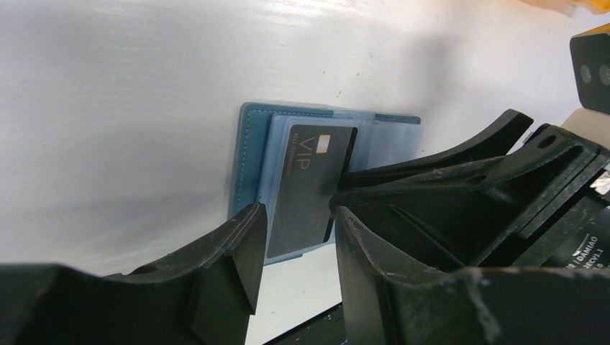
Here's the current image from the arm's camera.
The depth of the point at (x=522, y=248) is 15.1 cm.
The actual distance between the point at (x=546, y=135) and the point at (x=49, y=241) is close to 22.3 cm.
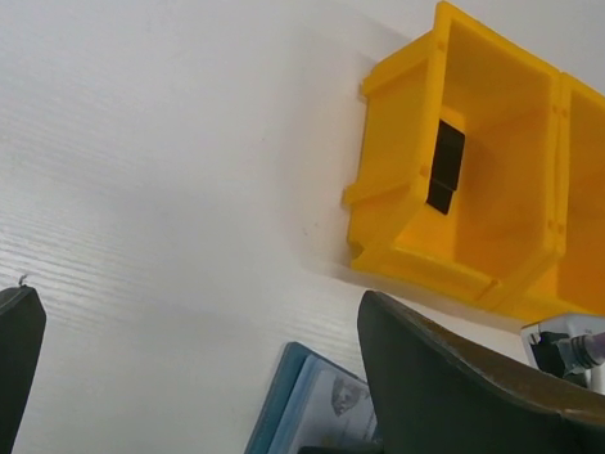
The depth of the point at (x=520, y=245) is 40.8 cm.
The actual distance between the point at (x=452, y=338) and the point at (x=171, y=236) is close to 24.5 cm.
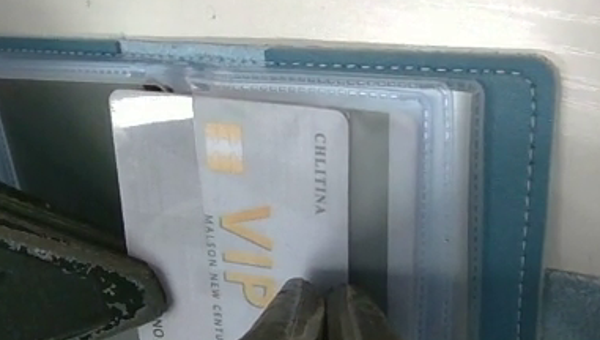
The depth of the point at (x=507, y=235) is 12.8 cm.
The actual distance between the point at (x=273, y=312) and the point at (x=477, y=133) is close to 5.0 cm.
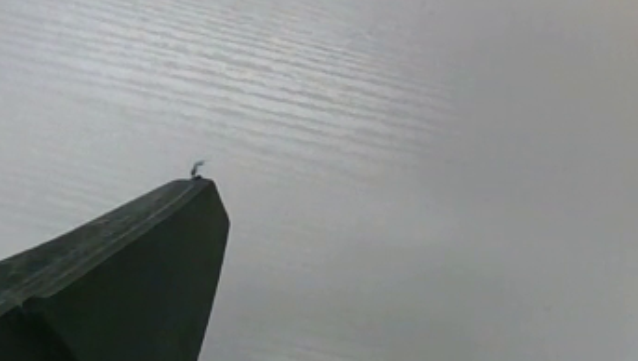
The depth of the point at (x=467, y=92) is 31.0 cm.
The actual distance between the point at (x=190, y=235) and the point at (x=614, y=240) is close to 22.6 cm.
